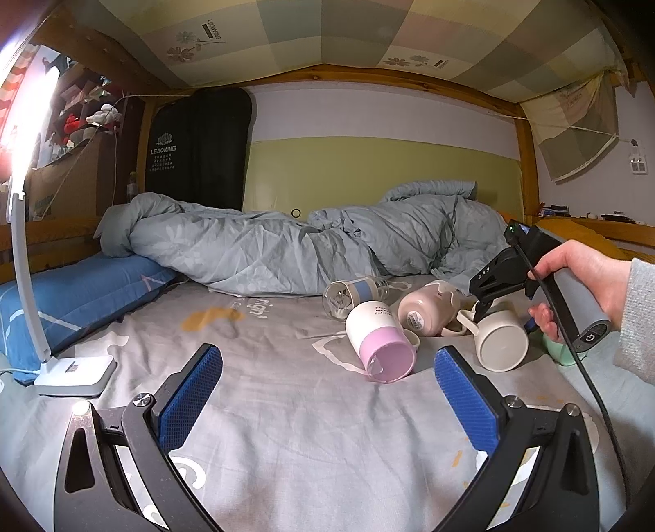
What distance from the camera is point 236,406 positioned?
0.213m

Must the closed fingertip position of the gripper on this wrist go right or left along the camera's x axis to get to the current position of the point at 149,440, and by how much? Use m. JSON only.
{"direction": "left", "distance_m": 0.049}

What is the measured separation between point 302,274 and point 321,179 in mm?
566

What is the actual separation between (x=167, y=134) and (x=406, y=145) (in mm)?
1071

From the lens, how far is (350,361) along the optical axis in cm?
32.0

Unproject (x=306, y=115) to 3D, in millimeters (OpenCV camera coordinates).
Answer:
(-86, -682, 936)

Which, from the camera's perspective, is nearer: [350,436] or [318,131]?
[350,436]

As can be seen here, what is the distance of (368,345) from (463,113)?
1273 mm

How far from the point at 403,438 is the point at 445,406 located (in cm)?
6.6

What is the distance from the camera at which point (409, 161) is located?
39.11 inches

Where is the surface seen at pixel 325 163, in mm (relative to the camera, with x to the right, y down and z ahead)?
(-1, -461, 987)

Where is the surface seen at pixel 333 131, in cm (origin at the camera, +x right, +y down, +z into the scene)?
(3.2, -60.4, 95.8)

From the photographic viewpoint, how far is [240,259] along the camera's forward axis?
57.3 centimetres

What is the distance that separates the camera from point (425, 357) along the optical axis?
31.0cm

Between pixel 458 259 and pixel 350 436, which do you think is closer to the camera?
pixel 350 436

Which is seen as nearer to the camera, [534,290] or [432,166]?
[534,290]

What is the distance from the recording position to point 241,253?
0.578 meters

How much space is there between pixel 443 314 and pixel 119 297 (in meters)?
0.627

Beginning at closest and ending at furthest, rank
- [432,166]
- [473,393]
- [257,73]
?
[473,393] → [257,73] → [432,166]

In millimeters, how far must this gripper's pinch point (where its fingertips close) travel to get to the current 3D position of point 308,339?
270

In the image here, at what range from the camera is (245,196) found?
1001 mm

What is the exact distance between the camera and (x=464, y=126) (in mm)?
954

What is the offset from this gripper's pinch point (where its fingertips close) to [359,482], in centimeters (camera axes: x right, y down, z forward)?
(2.4, 11.5, 0.3)

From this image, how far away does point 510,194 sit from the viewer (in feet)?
3.396

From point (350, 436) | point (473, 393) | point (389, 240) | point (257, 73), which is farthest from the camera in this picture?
point (257, 73)

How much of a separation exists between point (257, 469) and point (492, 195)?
1378mm

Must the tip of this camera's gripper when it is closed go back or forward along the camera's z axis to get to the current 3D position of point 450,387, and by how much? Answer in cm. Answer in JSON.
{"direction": "back", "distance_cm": 4.1}
